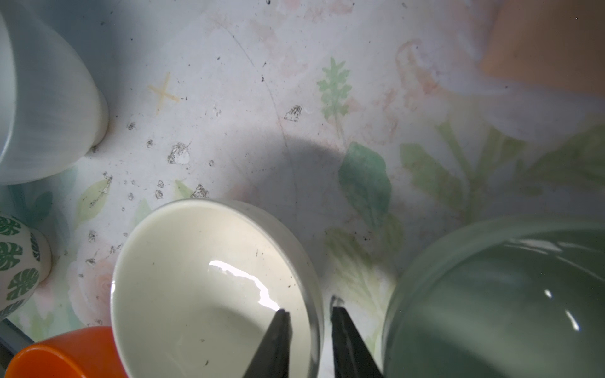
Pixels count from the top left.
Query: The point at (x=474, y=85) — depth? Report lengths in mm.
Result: approx. 120 millimetres
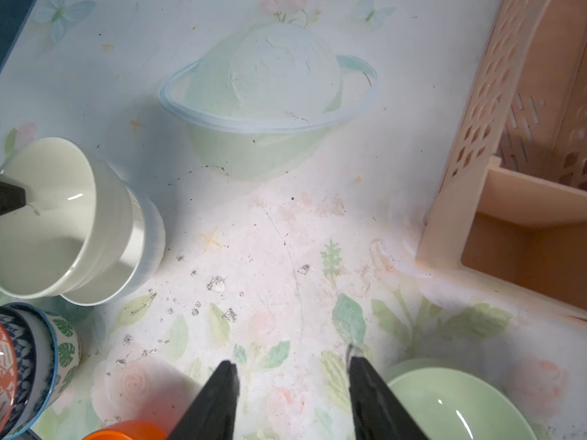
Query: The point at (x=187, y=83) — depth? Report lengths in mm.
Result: approx. 328 millimetres
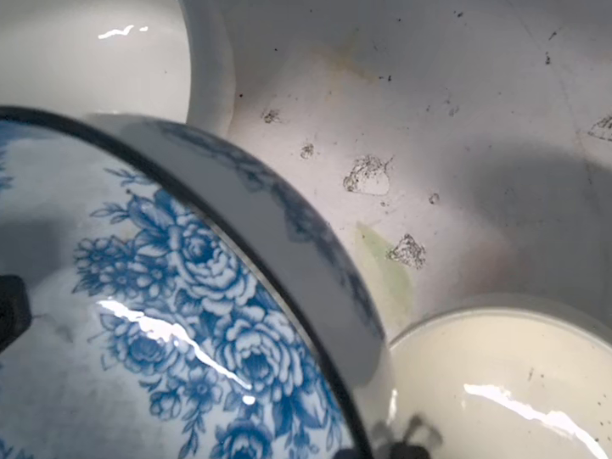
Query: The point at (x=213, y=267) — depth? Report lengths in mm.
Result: approx. 141 millimetres
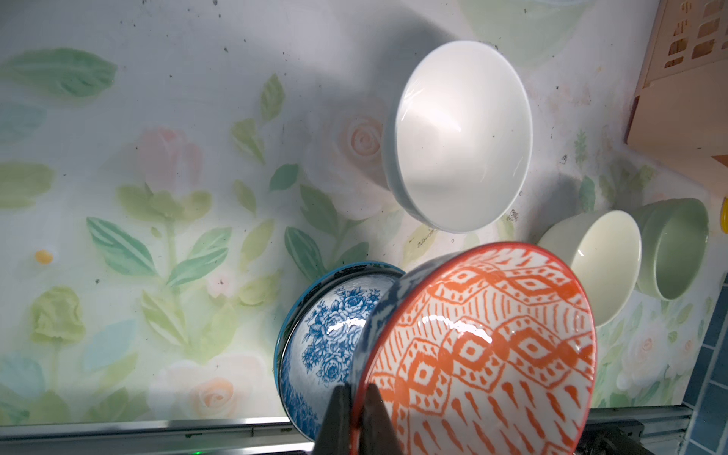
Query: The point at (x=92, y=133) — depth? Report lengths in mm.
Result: approx. 161 millimetres
